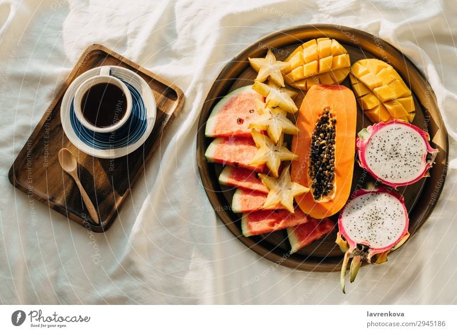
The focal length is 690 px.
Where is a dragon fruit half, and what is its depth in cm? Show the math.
Position in the image: (371, 228)
Edge pixels: (341, 288), (392, 191)
Span in the image = √((392 − 341)² + (288 − 191)²) = 110 px
True span ≈ 16.6 cm
Distance = focal length × true span / span in the image = 690 × 16.6 / 110 = 104.1 cm
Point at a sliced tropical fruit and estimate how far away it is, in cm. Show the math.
Position in the image: (325, 149)
Edge pixels: (319, 217), (329, 86)
Span in the image = √((329 − 319)² + (217 − 86)²) = 131 px
True span ≈ 20.2 cm
Distance = focal length × true span / span in the image = 690 × 20.2 / 131 = 106.4 cm
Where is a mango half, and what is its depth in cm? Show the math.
Position in the image: (381, 91)
Edge pixels: (354, 62), (409, 122)
Span in the image = √((409 − 354)² + (122 − 62)²) = 81 px
True span ≈ 12.6 cm
Distance = focal length × true span / span in the image = 690 × 12.6 / 81 = 107.3 cm
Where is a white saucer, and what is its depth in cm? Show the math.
Position in the image: (122, 134)
Edge pixels: (67, 137), (154, 100)
Span in the image = √((154 − 67)² + (137 − 100)²) = 95 px
True span ≈ 14.4 cm
Distance = focal length × true span / span in the image = 690 × 14.4 / 95 = 104.6 cm
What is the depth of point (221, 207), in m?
1.082
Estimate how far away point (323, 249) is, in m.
1.089
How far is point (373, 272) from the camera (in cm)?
109.6
